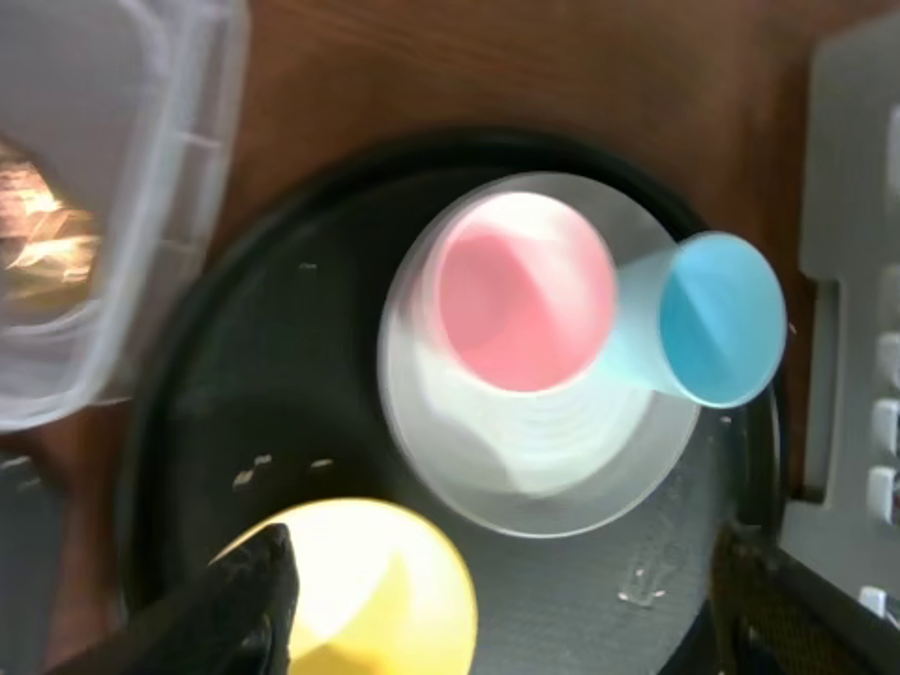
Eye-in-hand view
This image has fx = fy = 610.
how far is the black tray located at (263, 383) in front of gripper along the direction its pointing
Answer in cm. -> Roughly 16.8 centimetres
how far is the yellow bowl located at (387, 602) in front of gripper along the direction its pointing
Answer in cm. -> Roughly 13.8 centimetres
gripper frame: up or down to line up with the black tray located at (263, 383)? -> Down
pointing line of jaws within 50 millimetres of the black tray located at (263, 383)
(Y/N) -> N
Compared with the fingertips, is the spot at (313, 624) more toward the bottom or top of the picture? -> Bottom
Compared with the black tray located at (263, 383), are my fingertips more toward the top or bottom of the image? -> Bottom
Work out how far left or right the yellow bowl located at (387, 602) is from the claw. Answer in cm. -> 5.8 centimetres to the left
